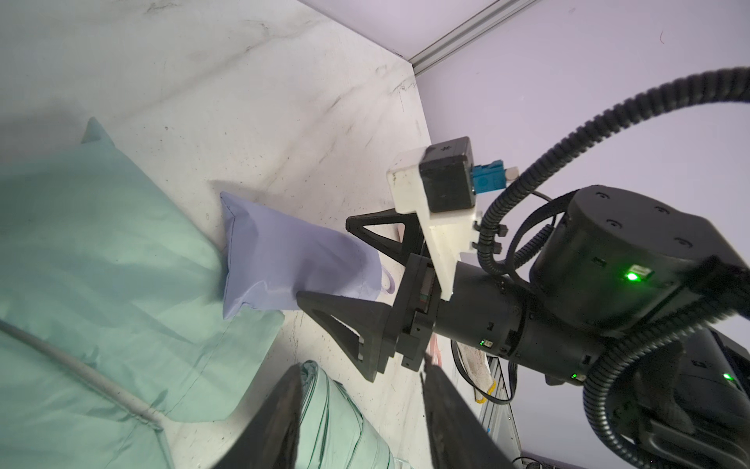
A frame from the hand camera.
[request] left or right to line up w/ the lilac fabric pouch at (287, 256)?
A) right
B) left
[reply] B
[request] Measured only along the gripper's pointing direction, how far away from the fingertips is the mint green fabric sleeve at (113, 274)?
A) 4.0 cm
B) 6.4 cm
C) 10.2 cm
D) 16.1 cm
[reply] B
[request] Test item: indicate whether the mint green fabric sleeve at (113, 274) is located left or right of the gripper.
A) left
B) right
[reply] A
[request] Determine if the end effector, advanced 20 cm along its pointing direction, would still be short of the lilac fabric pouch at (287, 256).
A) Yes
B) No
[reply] B
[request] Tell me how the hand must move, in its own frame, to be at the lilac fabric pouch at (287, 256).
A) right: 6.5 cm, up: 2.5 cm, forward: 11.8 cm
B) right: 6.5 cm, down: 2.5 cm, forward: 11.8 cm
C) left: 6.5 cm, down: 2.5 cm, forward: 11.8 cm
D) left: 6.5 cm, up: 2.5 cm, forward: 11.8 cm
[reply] C
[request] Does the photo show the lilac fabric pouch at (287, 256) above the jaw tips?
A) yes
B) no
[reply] A
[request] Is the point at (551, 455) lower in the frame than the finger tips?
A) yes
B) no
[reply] A
